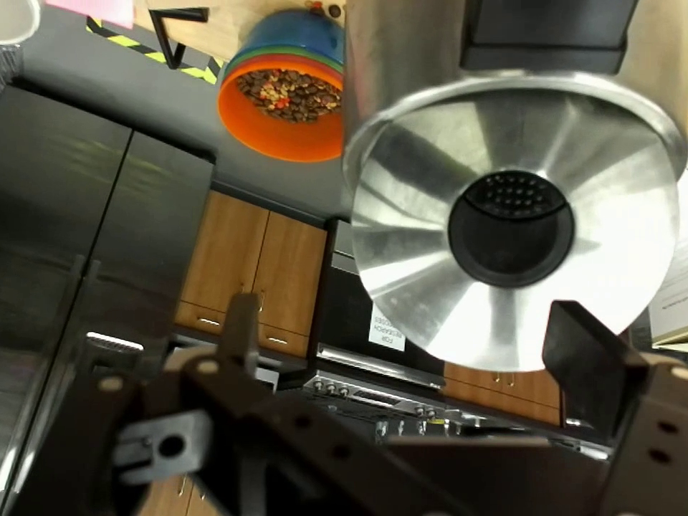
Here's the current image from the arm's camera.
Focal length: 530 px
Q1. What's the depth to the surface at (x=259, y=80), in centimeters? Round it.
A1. 45

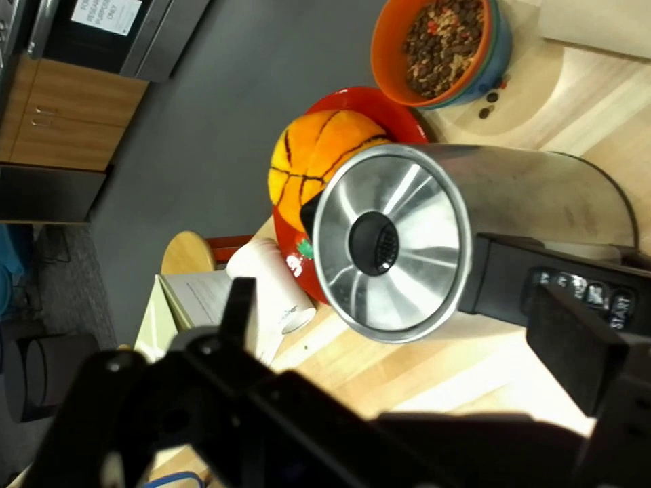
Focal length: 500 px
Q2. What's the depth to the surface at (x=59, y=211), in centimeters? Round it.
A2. 403

